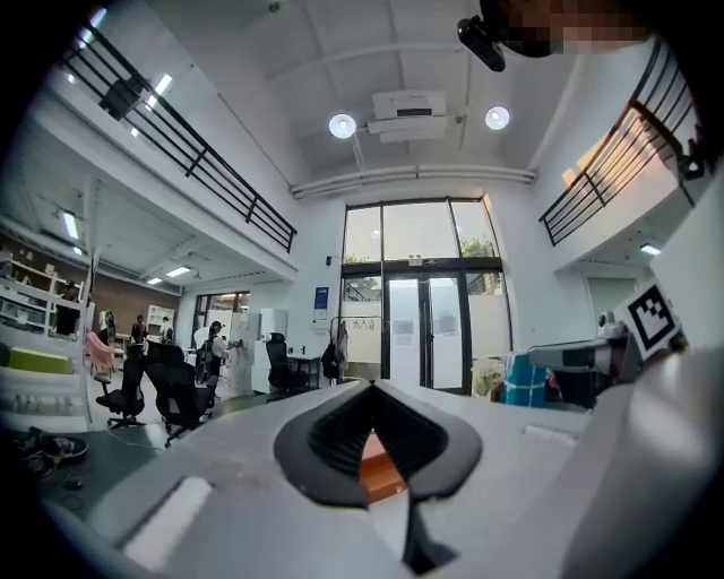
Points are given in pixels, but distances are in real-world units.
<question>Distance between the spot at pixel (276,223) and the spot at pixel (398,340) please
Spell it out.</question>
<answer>Eleven feet.</answer>
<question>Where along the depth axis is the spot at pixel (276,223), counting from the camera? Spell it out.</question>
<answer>Ten feet.</answer>
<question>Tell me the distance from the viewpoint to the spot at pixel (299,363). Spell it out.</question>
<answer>Nine feet.</answer>
